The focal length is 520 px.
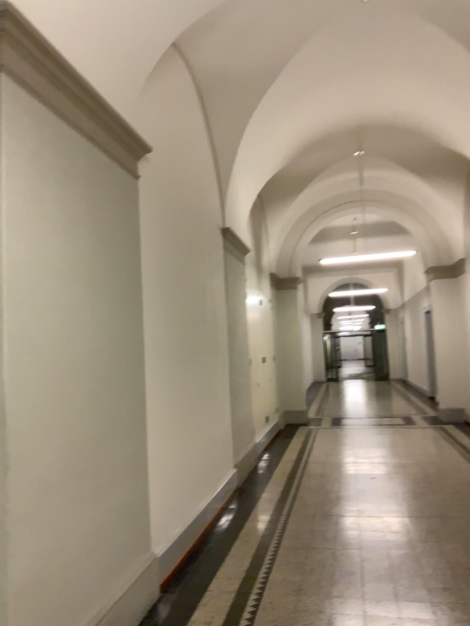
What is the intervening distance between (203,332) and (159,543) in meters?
1.68

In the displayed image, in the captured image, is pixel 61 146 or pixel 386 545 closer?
pixel 61 146

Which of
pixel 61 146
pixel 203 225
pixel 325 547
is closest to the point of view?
pixel 61 146

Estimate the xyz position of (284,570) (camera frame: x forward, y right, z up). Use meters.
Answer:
(3.58, 0.34, -1.81)

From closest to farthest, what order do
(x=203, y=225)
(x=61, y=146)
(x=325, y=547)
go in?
(x=61, y=146) → (x=325, y=547) → (x=203, y=225)

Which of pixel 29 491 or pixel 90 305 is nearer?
pixel 29 491

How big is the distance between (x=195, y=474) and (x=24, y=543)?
2.32 meters

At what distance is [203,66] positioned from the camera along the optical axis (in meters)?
5.00

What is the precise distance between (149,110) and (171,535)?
10.3ft

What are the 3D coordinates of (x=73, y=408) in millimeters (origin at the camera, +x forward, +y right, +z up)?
(2545, -783, -499)

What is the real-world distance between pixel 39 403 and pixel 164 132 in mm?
2799

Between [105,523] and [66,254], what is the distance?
1474mm

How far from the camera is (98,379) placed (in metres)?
2.82

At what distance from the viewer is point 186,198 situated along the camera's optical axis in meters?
4.68

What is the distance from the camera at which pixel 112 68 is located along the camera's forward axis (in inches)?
126

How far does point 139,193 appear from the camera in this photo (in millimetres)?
3625

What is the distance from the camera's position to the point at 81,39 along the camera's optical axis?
2889 millimetres

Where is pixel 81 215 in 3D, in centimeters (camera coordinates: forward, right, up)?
(274, -81, 48)

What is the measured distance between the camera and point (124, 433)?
3.20 metres

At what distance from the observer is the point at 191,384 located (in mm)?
4402

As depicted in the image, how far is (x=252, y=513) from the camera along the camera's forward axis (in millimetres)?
4770

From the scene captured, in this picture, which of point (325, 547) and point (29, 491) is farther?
point (325, 547)

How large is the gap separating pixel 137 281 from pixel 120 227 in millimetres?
424
